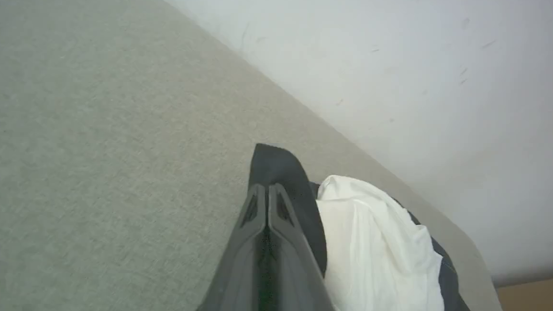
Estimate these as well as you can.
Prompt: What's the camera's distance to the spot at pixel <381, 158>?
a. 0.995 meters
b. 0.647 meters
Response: b

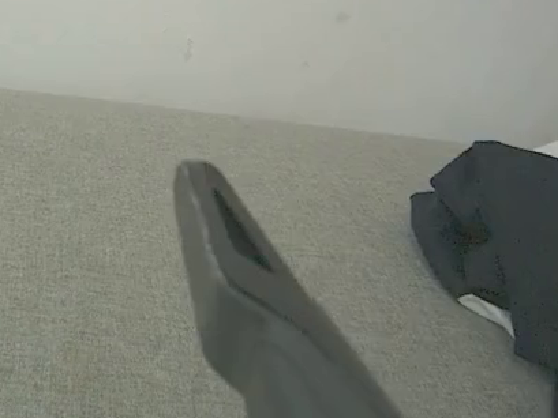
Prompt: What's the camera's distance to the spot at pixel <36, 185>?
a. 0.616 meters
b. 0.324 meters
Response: b

